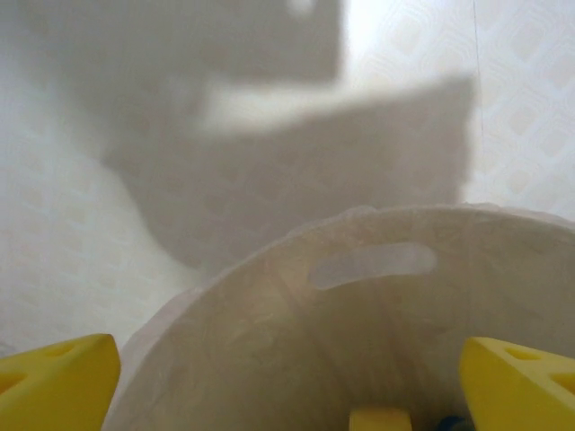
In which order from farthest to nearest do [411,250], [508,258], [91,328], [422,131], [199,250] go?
1. [91,328]
2. [199,250]
3. [422,131]
4. [411,250]
5. [508,258]

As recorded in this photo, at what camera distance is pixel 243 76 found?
0.314 meters

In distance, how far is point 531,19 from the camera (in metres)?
0.286

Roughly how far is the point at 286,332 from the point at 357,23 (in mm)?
251

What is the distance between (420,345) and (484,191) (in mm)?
195

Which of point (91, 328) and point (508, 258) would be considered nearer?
point (508, 258)

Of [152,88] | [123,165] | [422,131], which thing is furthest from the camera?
[123,165]

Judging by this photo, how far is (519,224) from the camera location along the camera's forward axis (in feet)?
0.612

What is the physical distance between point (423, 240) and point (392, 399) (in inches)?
6.65

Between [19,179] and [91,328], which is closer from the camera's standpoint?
[19,179]

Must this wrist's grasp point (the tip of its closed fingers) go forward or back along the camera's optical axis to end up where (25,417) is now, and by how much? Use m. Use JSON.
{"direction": "back", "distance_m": 0.030}

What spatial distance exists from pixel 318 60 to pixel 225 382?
0.863 ft

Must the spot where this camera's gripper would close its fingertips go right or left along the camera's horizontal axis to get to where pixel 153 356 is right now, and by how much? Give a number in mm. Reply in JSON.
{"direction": "left", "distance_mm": 73}

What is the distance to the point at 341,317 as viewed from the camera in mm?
263

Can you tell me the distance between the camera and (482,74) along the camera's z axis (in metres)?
0.311

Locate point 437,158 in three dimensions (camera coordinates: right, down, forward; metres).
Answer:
(0.152, -0.061, 0.357)

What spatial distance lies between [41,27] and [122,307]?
0.356m

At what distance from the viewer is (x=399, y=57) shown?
303mm

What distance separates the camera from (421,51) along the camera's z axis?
0.986 feet

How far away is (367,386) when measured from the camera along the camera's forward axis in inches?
11.94

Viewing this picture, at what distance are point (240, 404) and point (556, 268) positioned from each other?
20.2cm

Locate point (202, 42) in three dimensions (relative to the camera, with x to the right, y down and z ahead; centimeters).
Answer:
(-7.2, -14.9, 29.8)

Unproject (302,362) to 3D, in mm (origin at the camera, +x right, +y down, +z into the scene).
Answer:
(11, 108, 266)

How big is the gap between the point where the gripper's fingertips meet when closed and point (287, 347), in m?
0.169

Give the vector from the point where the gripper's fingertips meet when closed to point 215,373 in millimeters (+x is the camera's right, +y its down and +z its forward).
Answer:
(-45, 59, 122)

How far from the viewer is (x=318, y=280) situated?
0.246m

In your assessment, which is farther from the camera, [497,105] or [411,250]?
[497,105]
